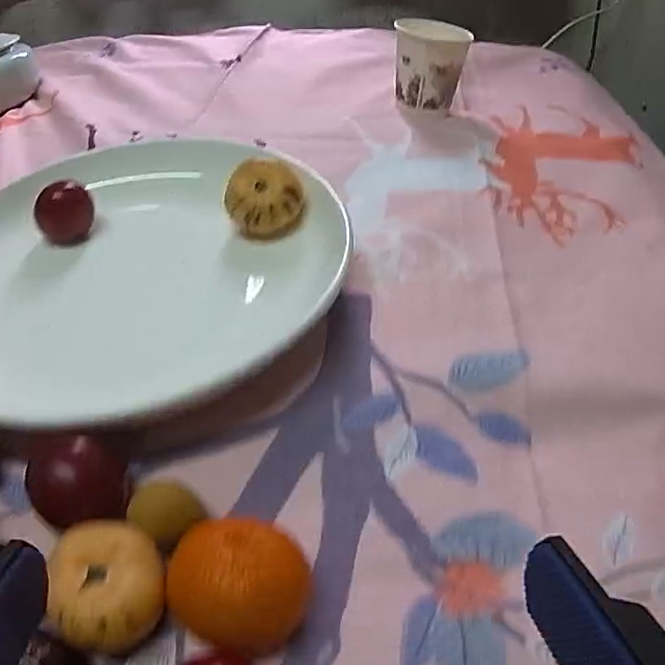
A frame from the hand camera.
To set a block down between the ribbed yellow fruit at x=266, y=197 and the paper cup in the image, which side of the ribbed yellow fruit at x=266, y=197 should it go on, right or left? right
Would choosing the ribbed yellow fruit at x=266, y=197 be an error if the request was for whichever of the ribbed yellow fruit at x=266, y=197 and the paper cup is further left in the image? no
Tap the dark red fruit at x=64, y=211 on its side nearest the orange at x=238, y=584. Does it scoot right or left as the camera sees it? left
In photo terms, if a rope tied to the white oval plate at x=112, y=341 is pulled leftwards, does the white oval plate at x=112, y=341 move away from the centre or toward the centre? away from the centre
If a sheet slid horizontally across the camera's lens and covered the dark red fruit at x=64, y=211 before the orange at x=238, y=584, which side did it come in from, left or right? left
